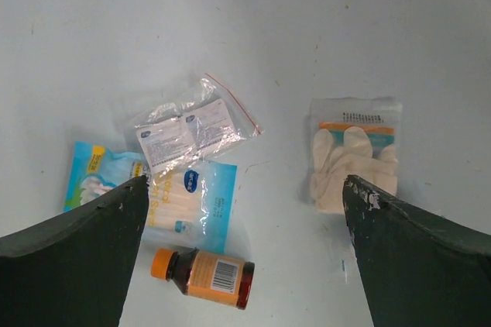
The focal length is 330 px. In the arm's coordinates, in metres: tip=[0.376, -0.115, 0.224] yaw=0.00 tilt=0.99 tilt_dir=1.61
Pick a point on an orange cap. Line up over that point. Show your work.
Orange cap: pixel (162, 263)
Going straight down, the gripper lands at: (258, 182)
Offset right in the image ≈ -0.094 m
Offset up in the image ≈ -0.079 m
Image right, in the arm's axes = (cos(yaw), sin(yaw)) = (cos(0.00), sin(0.00)) = (1.000, 0.000)
Image up, in the arm's axes = (-sin(yaw), cos(yaw)) = (0.000, 1.000)
Move = offset right × image right + offset up × image up = -0.094 × (1.000, 0.000) + (-0.079) × (0.000, 1.000) = (-0.094, -0.079) m
Goal = tip + move = (0.376, -0.115) + (-0.094, -0.079) = (0.282, -0.194) m
Distance to move = √((-0.094)² + (-0.079)²) = 0.123 m
Already lined up (within 0.02 m)? 0.123 ≥ 0.02, so no
